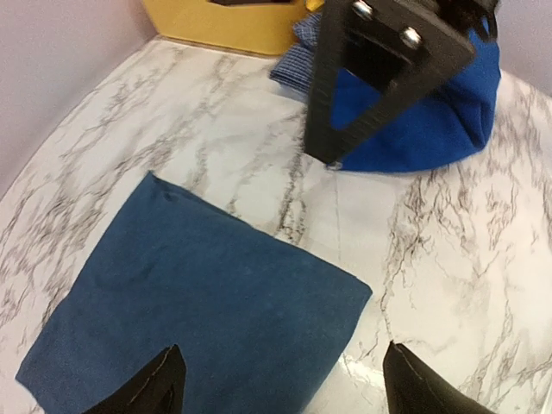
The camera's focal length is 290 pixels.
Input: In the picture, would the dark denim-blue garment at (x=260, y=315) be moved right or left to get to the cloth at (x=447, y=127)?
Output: Right
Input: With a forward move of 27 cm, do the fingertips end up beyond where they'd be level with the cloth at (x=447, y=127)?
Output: Yes
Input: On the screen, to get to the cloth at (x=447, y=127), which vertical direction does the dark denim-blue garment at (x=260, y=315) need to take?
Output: Up
